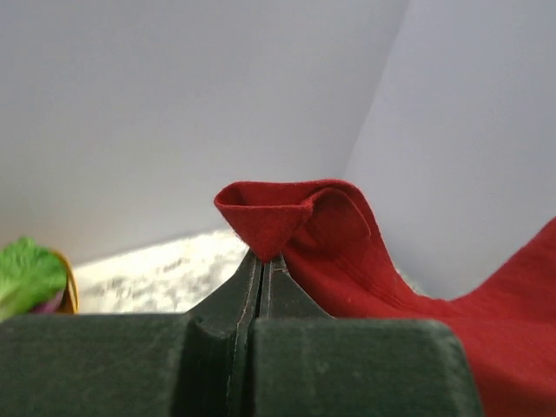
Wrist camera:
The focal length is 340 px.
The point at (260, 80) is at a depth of seventy-four centimetres.
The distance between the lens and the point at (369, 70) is ninety-one centimetres.
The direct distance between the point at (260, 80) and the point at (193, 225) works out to forty-one centimetres.
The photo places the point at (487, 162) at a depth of seventy-eight centimetres.
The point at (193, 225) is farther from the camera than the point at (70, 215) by twenty-one centimetres.
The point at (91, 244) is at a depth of seventy-six centimetres.
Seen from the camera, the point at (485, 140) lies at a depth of seventy-seven centimetres.
